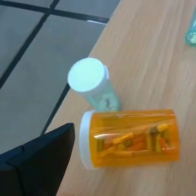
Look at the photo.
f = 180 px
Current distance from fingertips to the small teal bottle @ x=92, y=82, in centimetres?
4 centimetres

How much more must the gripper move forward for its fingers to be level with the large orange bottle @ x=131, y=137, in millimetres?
11 millimetres

